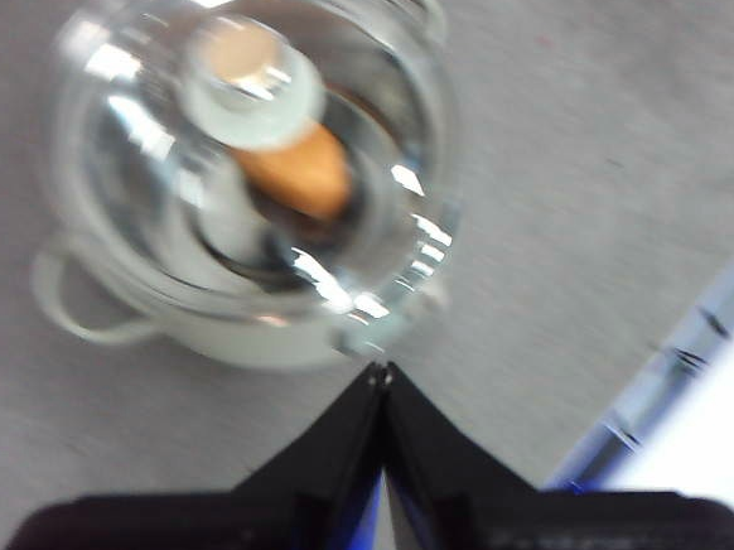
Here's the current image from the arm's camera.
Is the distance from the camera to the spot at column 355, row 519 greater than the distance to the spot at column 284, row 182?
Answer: No
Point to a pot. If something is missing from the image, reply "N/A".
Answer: column 240, row 329
